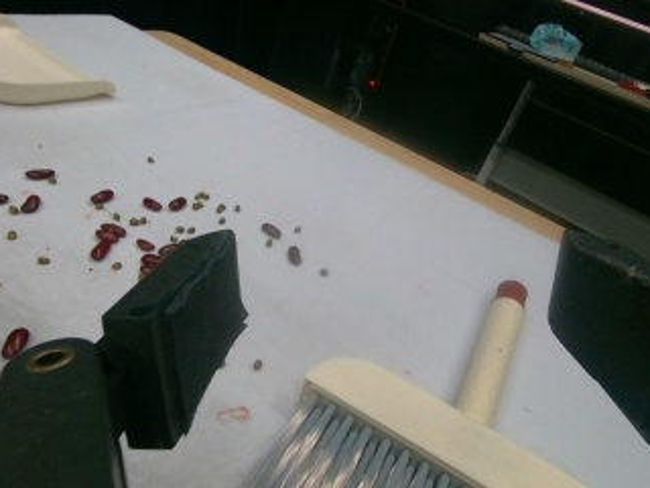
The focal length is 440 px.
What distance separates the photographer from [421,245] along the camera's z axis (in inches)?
14.38

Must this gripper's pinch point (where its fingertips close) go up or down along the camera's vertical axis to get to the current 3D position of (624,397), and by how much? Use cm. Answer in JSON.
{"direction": "down", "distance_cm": 2.1}

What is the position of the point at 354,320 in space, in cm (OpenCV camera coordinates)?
(1.9, 4.7, 27.5)

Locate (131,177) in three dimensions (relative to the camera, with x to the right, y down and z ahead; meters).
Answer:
(-0.143, -0.049, 0.339)

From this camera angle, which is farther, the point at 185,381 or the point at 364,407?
the point at 364,407

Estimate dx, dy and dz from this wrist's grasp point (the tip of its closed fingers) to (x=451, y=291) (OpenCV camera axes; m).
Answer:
(0.077, 0.029, 0.211)

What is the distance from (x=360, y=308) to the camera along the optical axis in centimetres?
28.5

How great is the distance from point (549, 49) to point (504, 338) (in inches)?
44.81

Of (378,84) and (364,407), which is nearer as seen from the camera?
(364,407)

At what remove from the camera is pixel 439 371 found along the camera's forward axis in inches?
10.17

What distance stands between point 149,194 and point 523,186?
156.9 centimetres

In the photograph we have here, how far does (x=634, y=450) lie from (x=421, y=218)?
0.233 metres

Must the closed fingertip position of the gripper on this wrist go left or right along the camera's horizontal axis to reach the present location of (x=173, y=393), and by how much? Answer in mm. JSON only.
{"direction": "left", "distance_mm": 42}

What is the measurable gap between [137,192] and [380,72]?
1815 millimetres

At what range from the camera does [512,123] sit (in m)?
1.540

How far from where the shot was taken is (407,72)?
6.091 ft

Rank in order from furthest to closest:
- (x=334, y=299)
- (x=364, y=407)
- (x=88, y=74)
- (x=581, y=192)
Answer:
(x=581, y=192)
(x=88, y=74)
(x=334, y=299)
(x=364, y=407)

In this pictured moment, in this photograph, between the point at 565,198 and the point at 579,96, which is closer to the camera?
the point at 579,96

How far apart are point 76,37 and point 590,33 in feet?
4.888

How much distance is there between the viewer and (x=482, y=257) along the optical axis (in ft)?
1.225

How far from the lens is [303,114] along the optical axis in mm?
578

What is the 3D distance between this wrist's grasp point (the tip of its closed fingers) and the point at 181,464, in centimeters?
13.5

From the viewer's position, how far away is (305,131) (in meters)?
0.492

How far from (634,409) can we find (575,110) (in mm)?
1624

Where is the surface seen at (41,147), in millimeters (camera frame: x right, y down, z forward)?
(-209, -72, 343)

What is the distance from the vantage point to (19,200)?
0.291 m

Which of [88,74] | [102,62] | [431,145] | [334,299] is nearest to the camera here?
[334,299]
